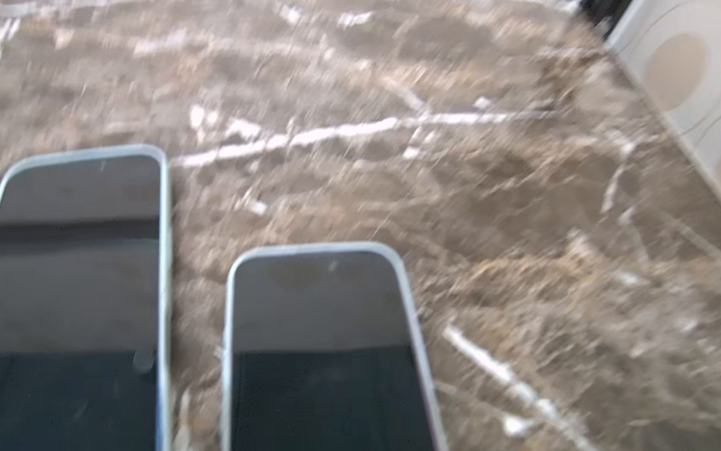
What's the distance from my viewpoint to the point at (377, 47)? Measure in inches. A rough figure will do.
Depth: 12 inches.

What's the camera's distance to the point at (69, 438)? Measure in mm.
I'd estimate 117 millimeters.

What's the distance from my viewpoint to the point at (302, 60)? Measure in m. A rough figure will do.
That's 0.28 meters.

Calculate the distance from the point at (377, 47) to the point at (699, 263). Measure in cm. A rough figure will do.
The distance is about 22 centimeters.

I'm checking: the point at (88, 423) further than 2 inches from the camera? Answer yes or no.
yes

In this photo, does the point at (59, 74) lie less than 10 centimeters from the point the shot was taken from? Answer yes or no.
no

